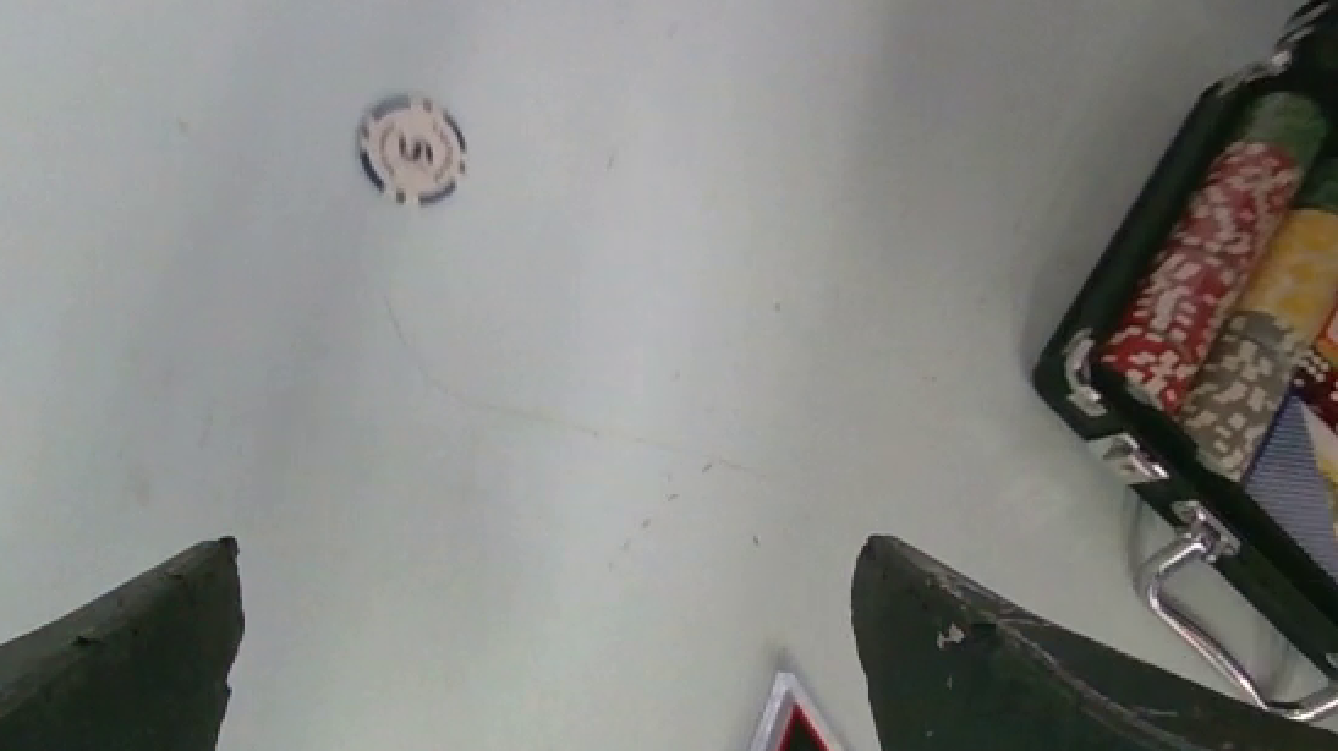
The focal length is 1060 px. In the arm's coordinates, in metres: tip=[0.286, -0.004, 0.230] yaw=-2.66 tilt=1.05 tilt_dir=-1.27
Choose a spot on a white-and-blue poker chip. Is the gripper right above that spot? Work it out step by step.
White-and-blue poker chip: pixel (412, 143)
Where the gripper would land: (355, 582)
Offset right in the picture: about 0.017 m
Offset up in the picture: about 0.163 m
Picture right, in the arm's axes = (cos(yaw), sin(yaw)) = (cos(-2.66), sin(-2.66)) = (-0.886, -0.463)
Picture up, in the arm's axes = (-sin(yaw), cos(yaw)) = (0.463, -0.886)
Move = offset right * picture right + offset up * picture up = 0.017 * (-0.886, -0.463) + 0.163 * (0.463, -0.886) = (0.060, -0.152) m
Target = tip + move = (0.286, -0.004) + (0.060, -0.152) = (0.346, -0.156) m
Length of the move = sqrt(0.060^2 + (-0.152)^2) = 0.163 m
Lined up (within 0.02 m)? 0.163 >= 0.02, so no
